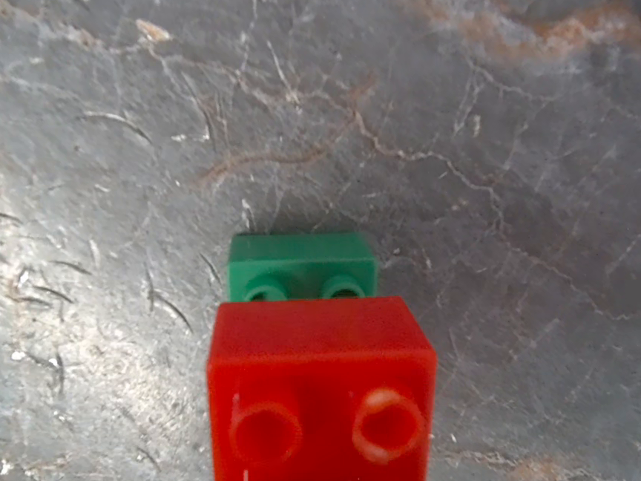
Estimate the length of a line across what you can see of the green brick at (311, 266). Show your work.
Physical size ≈ 3.2 cm
Endpoints: (228, 268), (376, 265)
Apparent size = √((376 - 228)² + (268 - 265)²) = 148 px
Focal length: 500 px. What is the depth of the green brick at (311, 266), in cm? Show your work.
Depth = focal length · physical size / apparent size = 500 · 3.2 / 148 = 10.8 cm
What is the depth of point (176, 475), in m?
0.14
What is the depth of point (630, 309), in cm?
13.5
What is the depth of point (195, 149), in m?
0.11
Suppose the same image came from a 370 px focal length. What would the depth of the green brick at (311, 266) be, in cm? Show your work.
Depth = focal length · physical size / apparent size = 370 · 3.2 / 148 = 8.0 cm
